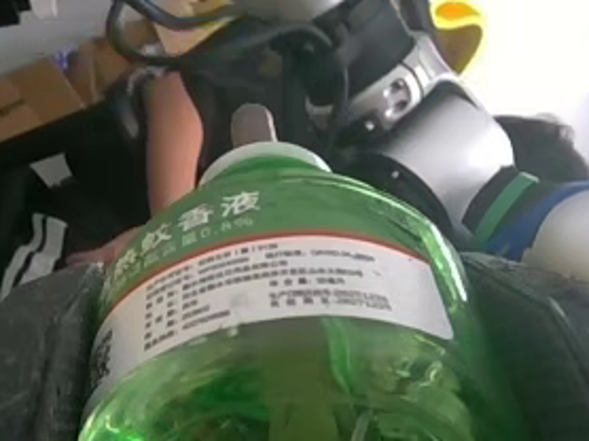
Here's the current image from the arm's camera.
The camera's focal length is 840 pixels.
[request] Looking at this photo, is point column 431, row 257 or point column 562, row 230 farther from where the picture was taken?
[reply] Point column 562, row 230.
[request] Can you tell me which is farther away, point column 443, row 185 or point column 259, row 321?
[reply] Point column 443, row 185.
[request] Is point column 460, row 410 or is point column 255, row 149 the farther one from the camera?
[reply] Point column 255, row 149.
